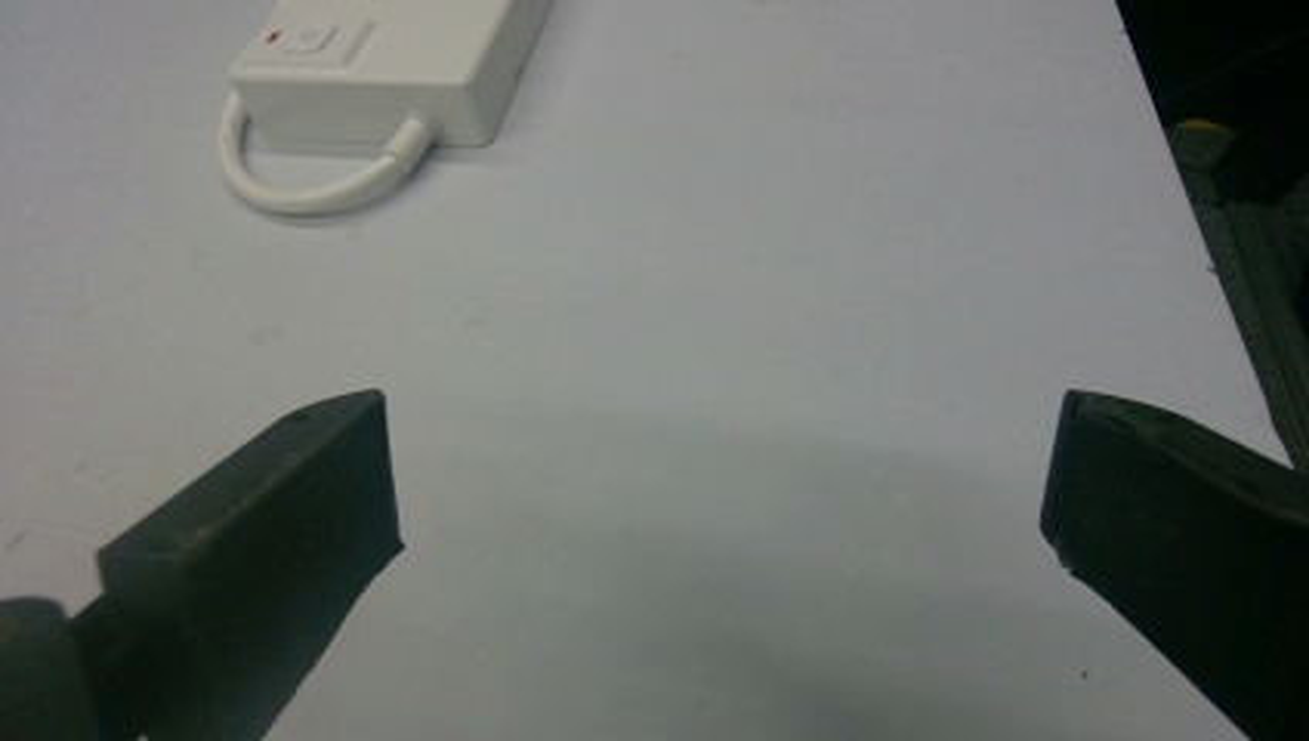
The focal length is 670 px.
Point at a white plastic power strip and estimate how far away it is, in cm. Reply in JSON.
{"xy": [387, 72], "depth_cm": 21.6}
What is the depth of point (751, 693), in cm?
12.9
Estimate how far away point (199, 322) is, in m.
0.191
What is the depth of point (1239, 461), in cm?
6.9
